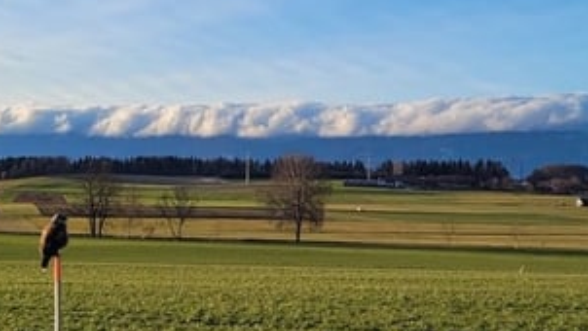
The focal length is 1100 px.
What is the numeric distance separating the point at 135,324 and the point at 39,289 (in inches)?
343

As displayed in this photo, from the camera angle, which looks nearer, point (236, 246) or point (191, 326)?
point (191, 326)

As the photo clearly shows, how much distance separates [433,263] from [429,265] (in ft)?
6.84

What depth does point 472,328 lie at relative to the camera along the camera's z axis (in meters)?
19.2

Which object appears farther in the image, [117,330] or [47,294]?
[47,294]

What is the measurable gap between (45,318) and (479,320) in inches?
315

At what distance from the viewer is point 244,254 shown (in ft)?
206

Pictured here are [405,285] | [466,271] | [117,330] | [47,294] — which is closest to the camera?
[117,330]

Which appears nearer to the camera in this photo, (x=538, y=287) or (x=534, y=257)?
(x=538, y=287)

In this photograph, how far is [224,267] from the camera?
45.6m

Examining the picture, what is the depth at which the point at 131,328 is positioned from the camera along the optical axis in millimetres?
19588

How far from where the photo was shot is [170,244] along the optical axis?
72068mm

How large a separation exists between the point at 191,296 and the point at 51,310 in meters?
4.00

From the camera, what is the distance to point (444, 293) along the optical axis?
26628mm

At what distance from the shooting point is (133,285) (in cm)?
3028

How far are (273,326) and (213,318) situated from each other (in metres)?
1.66

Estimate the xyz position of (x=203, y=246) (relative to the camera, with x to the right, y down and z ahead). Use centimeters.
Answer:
(-565, 509, 7071)

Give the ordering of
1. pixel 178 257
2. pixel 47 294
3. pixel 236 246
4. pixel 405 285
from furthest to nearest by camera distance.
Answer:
pixel 236 246
pixel 178 257
pixel 405 285
pixel 47 294

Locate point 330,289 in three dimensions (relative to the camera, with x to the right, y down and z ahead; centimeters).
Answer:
(94, 318, 2844)

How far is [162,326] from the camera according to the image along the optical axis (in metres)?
20.0

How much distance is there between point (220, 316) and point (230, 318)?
27 centimetres

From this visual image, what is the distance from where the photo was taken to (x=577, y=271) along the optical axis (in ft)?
157

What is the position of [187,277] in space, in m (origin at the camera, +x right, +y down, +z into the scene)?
(-3.35, 3.57, 35.83)
